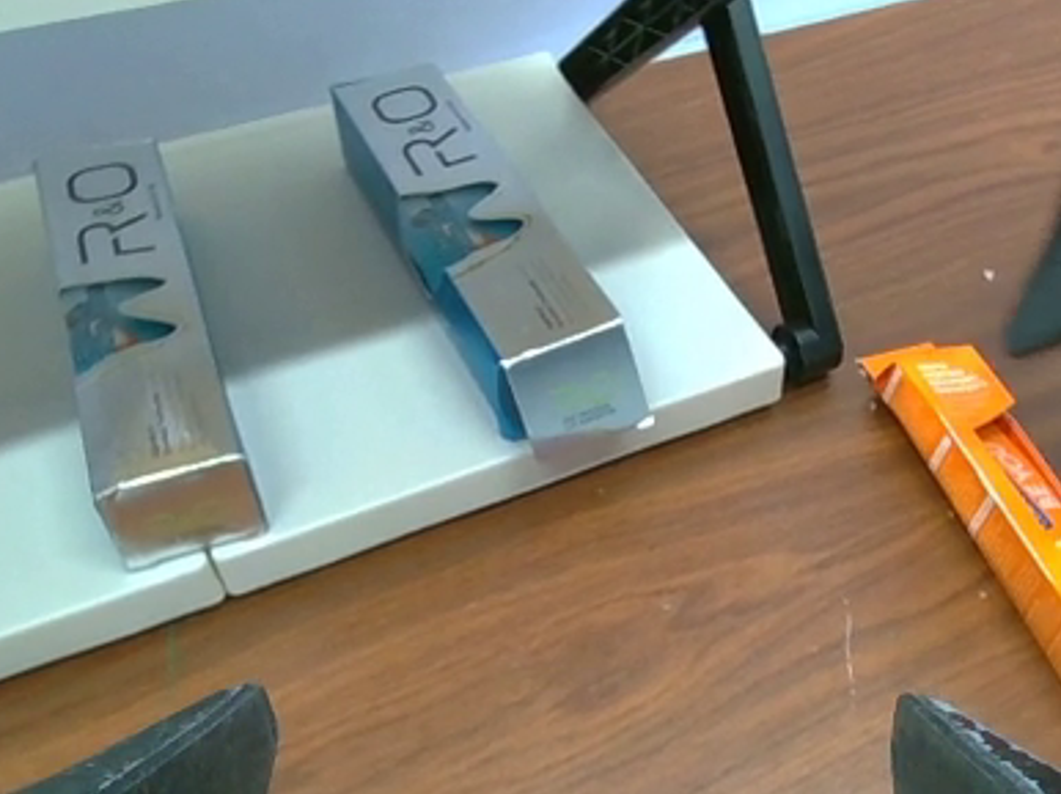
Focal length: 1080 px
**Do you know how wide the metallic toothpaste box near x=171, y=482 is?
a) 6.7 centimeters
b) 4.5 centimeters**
b

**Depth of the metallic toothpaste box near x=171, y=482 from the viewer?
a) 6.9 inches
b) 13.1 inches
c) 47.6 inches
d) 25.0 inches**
b

